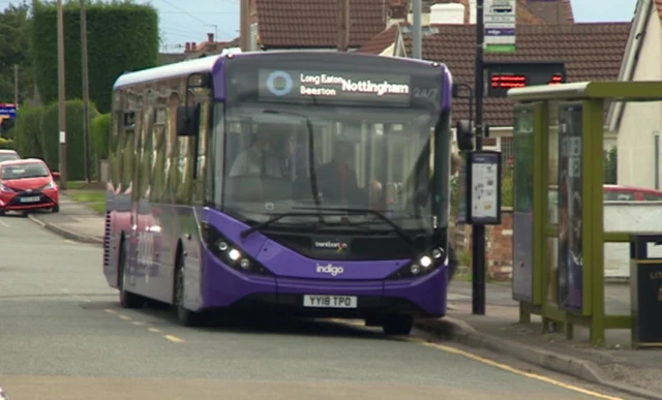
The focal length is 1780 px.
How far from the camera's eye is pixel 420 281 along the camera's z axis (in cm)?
1791

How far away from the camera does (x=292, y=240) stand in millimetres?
17594

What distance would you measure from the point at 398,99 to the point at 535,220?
1864 millimetres

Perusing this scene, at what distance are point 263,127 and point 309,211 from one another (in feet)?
3.17

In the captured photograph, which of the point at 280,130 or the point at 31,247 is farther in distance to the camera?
the point at 31,247

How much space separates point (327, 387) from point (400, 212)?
4969 millimetres

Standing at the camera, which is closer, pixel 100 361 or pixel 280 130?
pixel 100 361

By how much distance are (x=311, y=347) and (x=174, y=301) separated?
3.19 metres

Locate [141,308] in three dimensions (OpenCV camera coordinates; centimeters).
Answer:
(-239, 137, 2241)

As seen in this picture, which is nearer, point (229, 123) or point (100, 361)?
point (100, 361)

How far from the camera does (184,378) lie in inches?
535

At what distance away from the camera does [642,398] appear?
1307 cm

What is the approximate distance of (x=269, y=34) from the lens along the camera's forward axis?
6969cm

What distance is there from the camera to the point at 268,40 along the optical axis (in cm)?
6931

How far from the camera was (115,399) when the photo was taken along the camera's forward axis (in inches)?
477

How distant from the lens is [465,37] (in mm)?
51812

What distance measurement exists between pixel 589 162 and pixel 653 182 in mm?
16959

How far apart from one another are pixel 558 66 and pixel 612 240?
4592mm

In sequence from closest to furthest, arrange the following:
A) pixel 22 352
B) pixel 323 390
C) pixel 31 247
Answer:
1. pixel 323 390
2. pixel 22 352
3. pixel 31 247

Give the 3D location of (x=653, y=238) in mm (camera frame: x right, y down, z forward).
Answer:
(2859, 340, 15820)

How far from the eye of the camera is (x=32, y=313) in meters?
20.5

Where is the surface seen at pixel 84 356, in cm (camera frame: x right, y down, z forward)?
(-210, 133, 1519)

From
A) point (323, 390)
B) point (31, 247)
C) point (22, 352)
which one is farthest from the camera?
point (31, 247)
